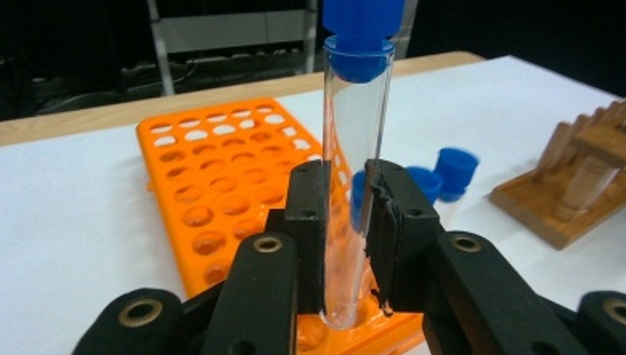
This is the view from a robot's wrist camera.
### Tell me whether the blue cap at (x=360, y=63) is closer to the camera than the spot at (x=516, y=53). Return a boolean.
True

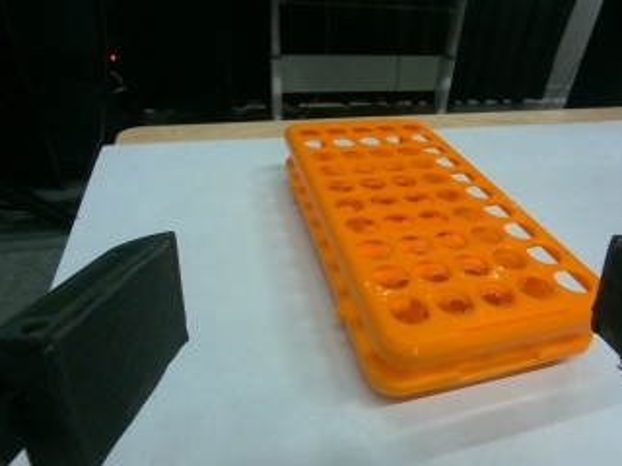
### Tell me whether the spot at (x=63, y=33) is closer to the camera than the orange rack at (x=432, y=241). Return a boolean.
False

